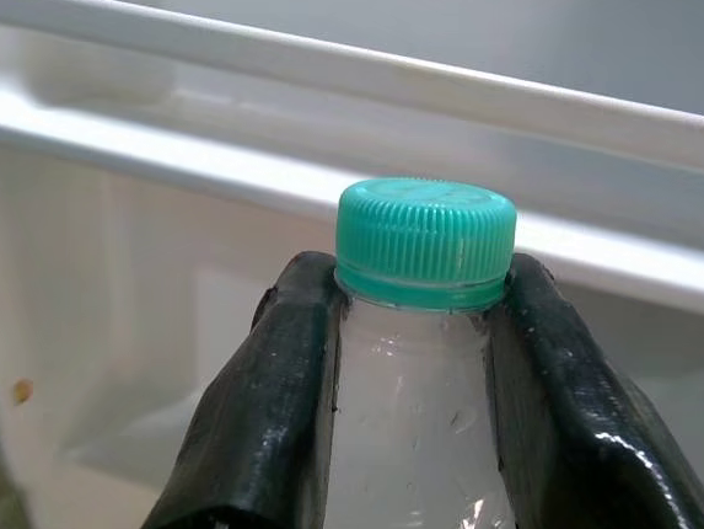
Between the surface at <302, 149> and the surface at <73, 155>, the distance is 9.0 cm.
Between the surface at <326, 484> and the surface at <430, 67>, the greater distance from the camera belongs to the surface at <430, 67>.
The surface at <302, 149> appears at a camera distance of 18.5 cm.
